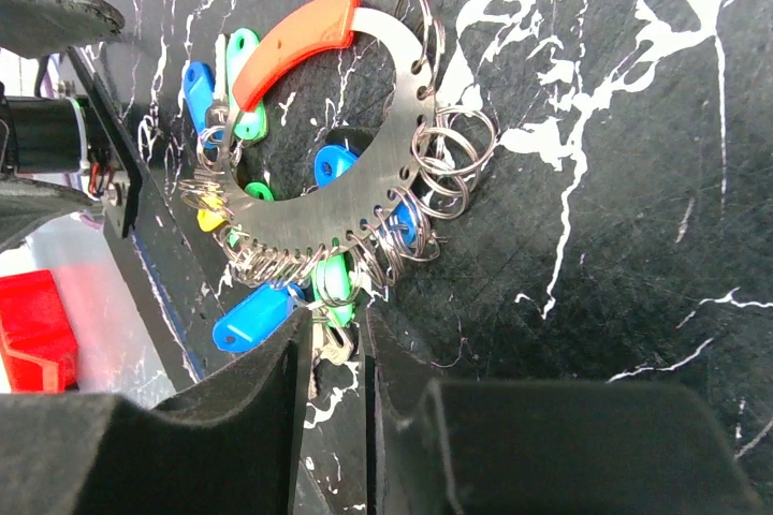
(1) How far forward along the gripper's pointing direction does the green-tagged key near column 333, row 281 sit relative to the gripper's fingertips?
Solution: Around 3.1 cm.
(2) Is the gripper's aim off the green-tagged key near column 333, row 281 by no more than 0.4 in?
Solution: No.
